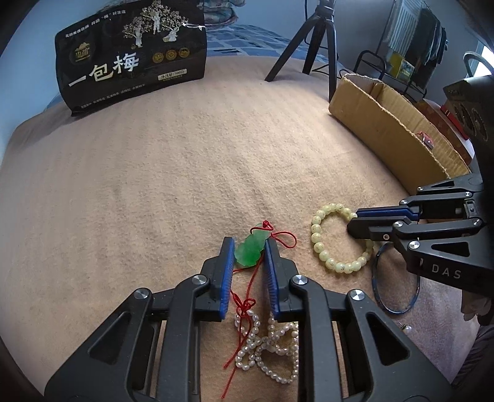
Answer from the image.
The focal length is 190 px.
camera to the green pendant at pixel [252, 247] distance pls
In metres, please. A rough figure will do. 0.12m
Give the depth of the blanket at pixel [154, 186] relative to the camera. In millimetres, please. 142mm
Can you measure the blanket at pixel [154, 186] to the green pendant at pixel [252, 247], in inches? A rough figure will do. 4in
